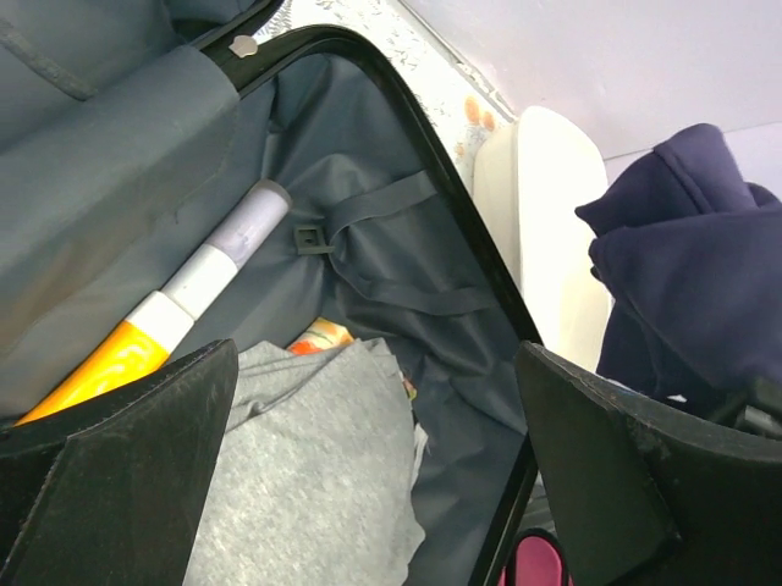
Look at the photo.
Whether the purple cloth at (686, 250) is to the gripper's right.
Options: Yes | No
Answer:
Yes
In the approach direction, what's the distance between the fingertips and the grey cloth at (308, 506)?
Answer:
14 millimeters
What's the horizontal offset of the grey cloth at (308, 506) from the tool tip in this view?
Options: right: 47 millimeters | left: 47 millimeters
Answer:
left: 47 millimeters
How far past the fingertips, in the pointing direction, is the purple cloth at (686, 250)?
Options: 168 millimeters | 120 millimeters
Answer:
120 millimeters
